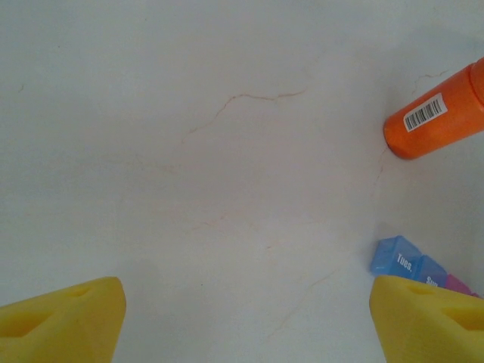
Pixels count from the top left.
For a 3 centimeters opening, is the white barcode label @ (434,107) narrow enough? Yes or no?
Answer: yes
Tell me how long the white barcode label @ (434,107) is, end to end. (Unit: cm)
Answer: Around 3.7 centimeters, longest side.
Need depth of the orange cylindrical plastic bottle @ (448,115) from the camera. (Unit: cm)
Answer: Maybe 24.0 centimeters.
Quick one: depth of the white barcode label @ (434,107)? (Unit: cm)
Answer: Around 24.8 centimeters.
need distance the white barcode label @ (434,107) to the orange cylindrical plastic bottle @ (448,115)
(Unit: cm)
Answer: Estimated: 1.3 centimeters.
